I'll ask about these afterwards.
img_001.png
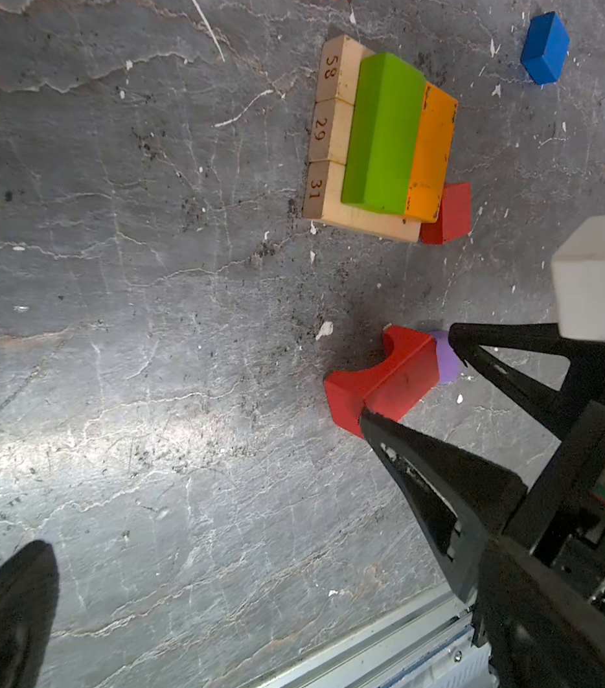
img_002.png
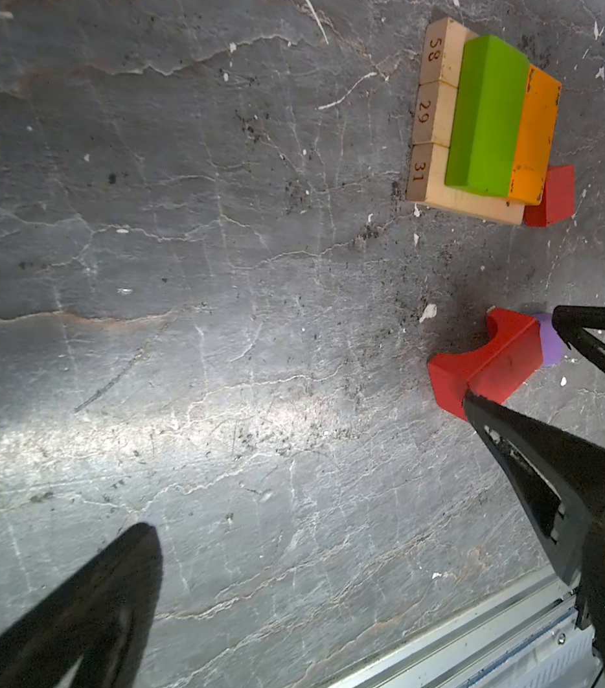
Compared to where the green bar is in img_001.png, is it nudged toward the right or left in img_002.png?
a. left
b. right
b

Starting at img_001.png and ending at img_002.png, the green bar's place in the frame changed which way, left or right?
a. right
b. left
a

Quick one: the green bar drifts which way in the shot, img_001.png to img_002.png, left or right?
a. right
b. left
a

